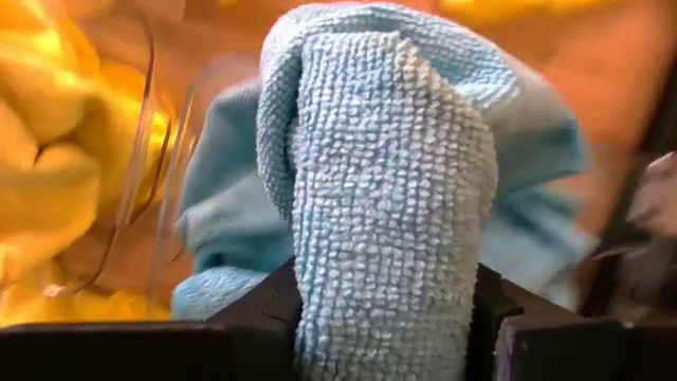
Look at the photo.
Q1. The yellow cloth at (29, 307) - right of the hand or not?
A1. no

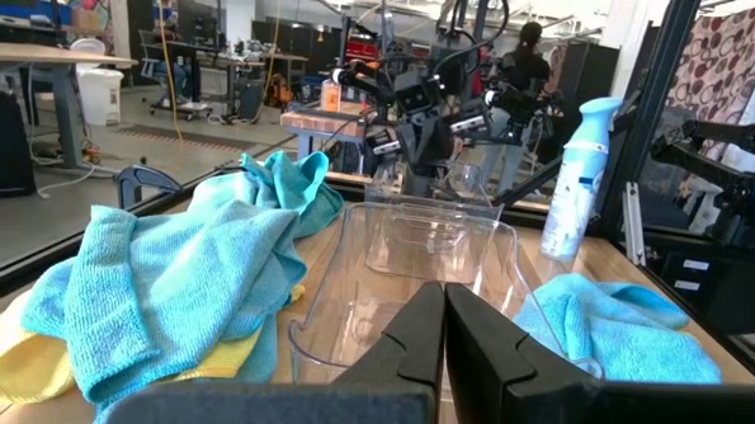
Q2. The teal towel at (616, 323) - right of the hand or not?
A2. yes

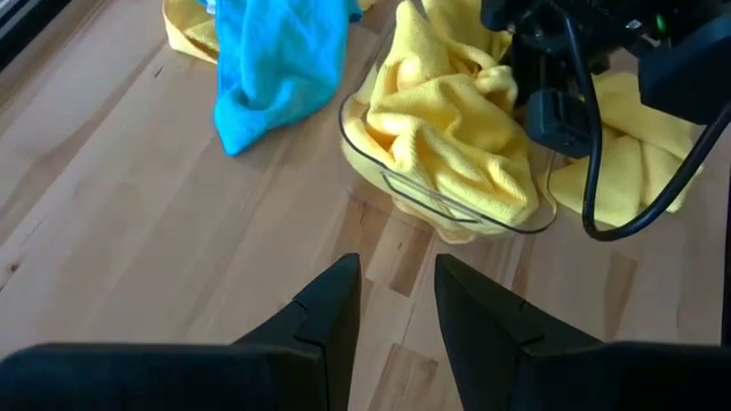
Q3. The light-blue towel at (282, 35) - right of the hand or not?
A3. no

